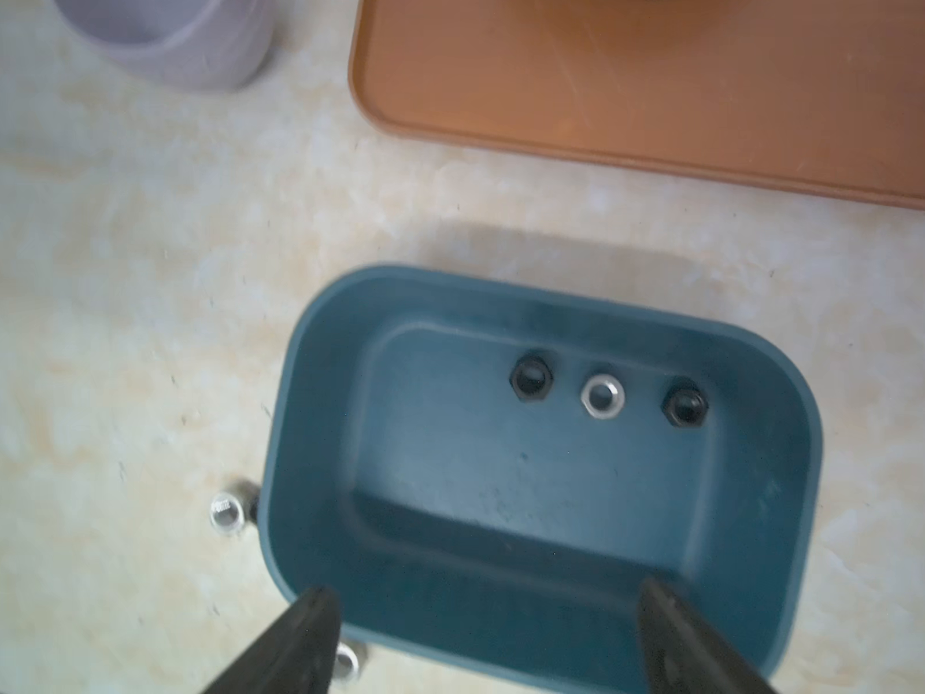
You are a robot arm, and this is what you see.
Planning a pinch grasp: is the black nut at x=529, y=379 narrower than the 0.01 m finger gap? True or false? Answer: false
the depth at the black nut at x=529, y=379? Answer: 23.5 cm
